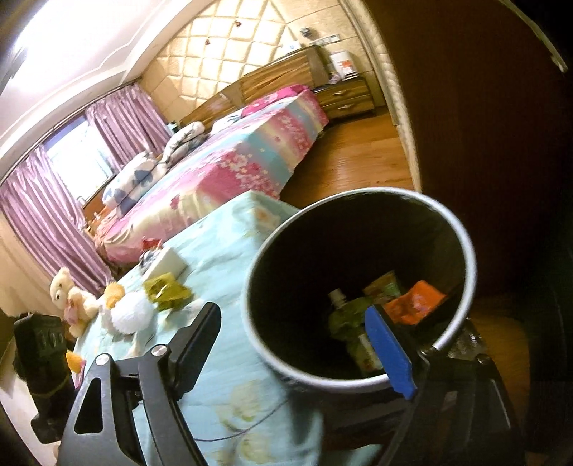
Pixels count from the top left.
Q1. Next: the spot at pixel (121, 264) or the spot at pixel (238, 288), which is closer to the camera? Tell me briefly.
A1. Pretty sure it's the spot at pixel (238, 288).

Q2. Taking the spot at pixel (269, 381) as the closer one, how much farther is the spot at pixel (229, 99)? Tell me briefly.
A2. 6.3 feet, approximately.

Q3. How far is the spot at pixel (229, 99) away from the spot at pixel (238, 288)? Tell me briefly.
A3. That's roughly 8.6 feet.

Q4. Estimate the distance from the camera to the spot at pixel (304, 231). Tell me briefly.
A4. I'd say 0.8 feet.

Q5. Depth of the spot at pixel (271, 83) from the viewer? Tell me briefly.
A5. Looks like 6.0 feet.

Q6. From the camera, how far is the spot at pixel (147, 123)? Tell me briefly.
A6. It's 7.5 feet away.

